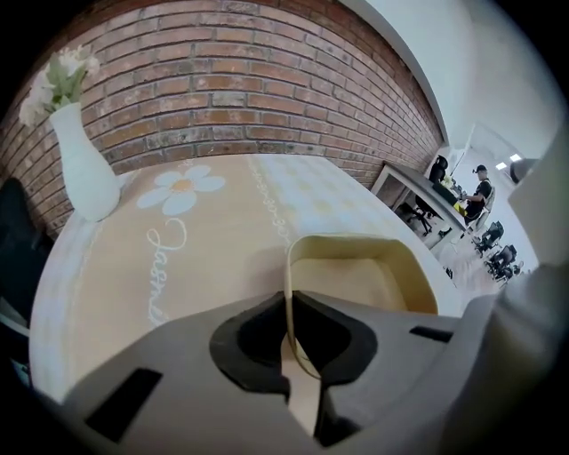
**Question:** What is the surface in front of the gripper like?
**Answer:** It is a table with a beige covering that has a white flower, lettering and checked borders.

**Question:** Give the depth of the container located at (356, 280) relative to the camera. (Unit: centimetres) Answer in a sentence.
**Answer:** It's about 14.7 cm away.

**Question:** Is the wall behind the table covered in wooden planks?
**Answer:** No, it's brick.

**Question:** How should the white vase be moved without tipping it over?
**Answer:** Grip its body firmly and keep it upright.

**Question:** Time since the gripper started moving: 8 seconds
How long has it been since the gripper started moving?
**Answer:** 8 seconds

**Question:** Point (402, 214): less than 90 cm from camera?
**Answer:** no

